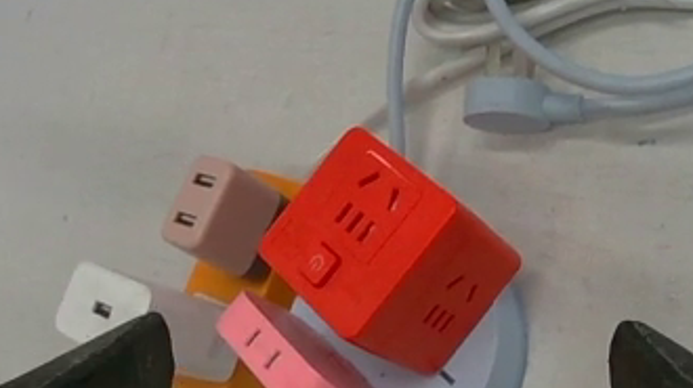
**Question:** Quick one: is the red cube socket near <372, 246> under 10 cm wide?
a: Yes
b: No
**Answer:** a

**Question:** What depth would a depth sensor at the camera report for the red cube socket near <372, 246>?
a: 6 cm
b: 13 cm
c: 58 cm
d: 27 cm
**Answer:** d

